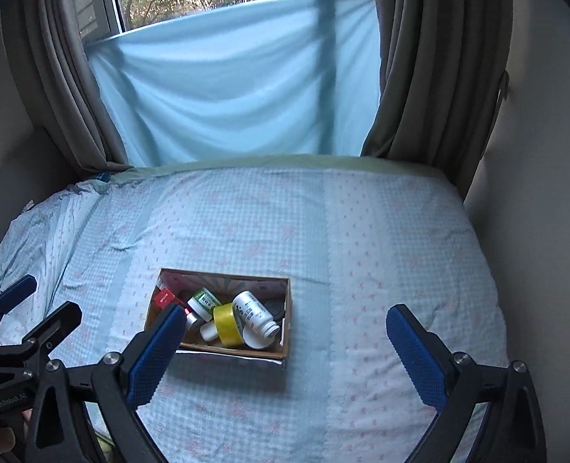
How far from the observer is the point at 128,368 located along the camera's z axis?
63 mm

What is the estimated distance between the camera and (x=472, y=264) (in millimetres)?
539

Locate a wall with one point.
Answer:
[540, 166]

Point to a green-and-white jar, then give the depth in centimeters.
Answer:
(203,302), 49.1 centimeters

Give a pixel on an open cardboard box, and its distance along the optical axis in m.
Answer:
(288, 323), 0.427 m

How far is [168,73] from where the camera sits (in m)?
0.777

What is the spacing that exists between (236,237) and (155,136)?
0.814 m

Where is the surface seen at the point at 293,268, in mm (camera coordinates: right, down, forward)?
(21, 92, 596)

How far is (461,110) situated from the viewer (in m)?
0.618

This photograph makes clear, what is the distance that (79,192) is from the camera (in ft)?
2.598

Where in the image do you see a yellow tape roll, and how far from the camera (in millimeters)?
(227,323), 439 millimeters

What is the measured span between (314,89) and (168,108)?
65.3 cm

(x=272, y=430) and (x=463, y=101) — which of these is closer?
(x=272, y=430)

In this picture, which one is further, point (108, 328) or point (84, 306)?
point (84, 306)

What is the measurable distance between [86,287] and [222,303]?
51.4 centimetres

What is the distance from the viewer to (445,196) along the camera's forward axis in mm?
694

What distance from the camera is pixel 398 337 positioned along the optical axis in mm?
101

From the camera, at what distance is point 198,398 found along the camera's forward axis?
0.409 metres

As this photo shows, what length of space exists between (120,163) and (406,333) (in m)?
1.400

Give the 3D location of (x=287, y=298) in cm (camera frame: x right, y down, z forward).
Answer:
(0.5, 12.8, 45.5)

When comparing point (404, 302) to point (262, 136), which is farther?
point (262, 136)
